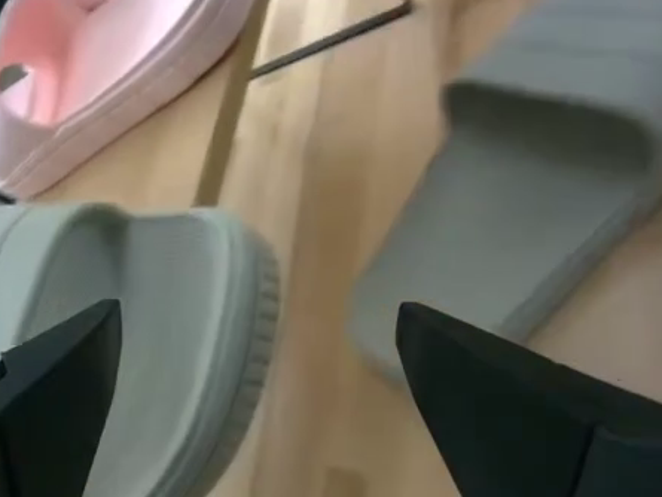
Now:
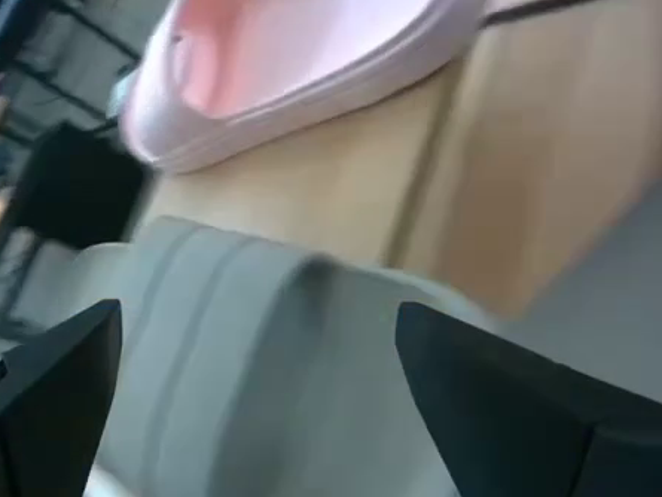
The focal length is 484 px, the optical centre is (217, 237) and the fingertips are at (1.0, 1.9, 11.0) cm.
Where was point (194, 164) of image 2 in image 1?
[39, 184]
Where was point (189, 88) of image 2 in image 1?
[34, 114]
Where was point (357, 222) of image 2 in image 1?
[166, 203]
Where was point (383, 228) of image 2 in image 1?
[188, 200]
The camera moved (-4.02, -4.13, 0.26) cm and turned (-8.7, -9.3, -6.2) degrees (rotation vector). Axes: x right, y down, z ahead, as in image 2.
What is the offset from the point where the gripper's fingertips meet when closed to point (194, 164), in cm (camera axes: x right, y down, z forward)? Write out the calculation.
Same point in image 1: (39, 184)
Lens distortion: small
With the camera's turn undone = (39, 184) rotated by (8.7, 9.3, 6.2) degrees = (130, 97)
Shift in y = 97 - 164 = -67 px
Pixels from centre = 97 - 237 = -140 px
Depth = (focal length × move down - pixels from centre × move ahead) / shift = (484 × (-4.13) - (-140) × 0.26) / (-67) = (-1998.92 - (-36.4)) / (-67) = -1962.52 / (-67) = 29.3 cm
Right of the camera = (x - centre x) × depth / focal length = (194 - 217) × 29.3 / 484 = -1.4 cm
Down from the camera = (y - centre y) × depth / focal length = (164 - 237) × 29.3 / 484 = -4.4 cm
Offset = (right, down, depth) - fingertips = (-1.4, -4.4, 29.3) - (1.0, 1.9, 11.0) = (-2.4, -6.3, 18.3) cm
Between the fingers? no
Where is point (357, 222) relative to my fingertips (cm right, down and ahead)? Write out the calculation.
Same point in image 1: (166, 203)
Lens distortion: small
With the camera's turn undone = (166, 203) rotated by (8.7, 9.3, 6.2) degrees = (253, 127)
Shift in x = 253 - 357 = -104 px
Pixels from centre = 253 - 217 = 36 px
Depth = (focal length × move right - pixels from centre × move ahead) / shift = (484 × (-4.02) - 36 × 0.26) / (-104) = (-1945.68 - 9.36) / (-104) = -1955.04 / (-104) = 18.8 cm
Right of the camera = (x - centre x) × depth / focal length = (357 - 217) × 18.8 / 484 = 5.4 cm
Down from the camera = (y - centre y) × depth / focal length = (222 - 237) × 18.8 / 484 = -0.6 cm
Offset = (right, down, depth) - fingertips = (5.4, -0.6, 18.8) - (1.0, 1.9, 11.0) = (4.4, -2.5, 7.8) cm
Between the fingers? no
